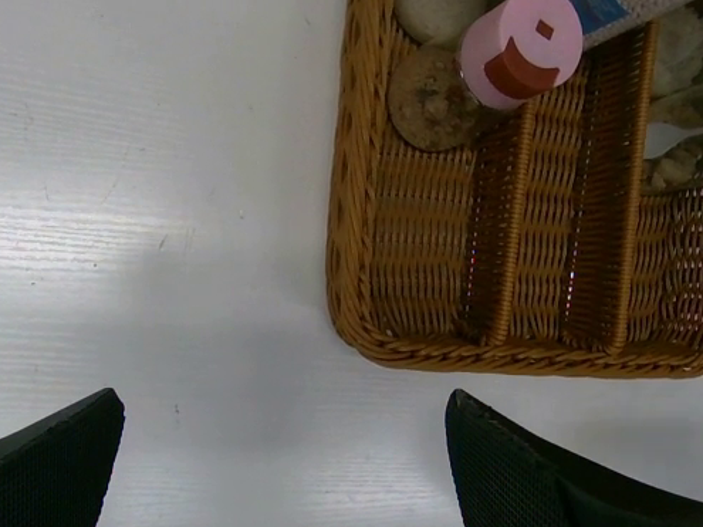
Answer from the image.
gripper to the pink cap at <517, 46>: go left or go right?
Should be right.

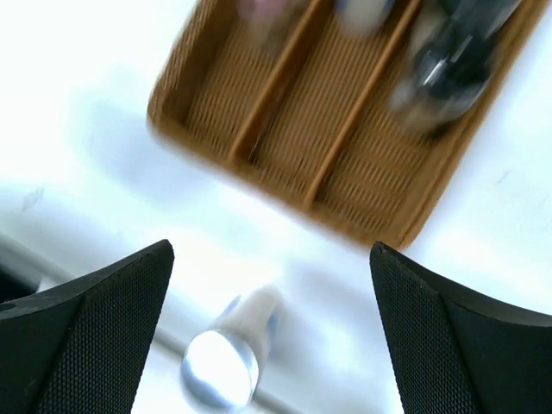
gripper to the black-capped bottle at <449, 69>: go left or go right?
Should be right.

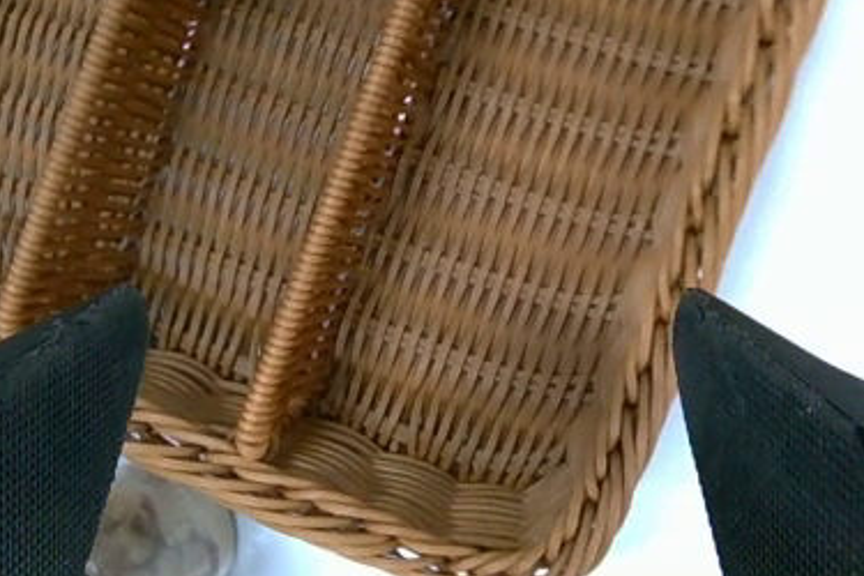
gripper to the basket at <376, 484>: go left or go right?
Should be left.

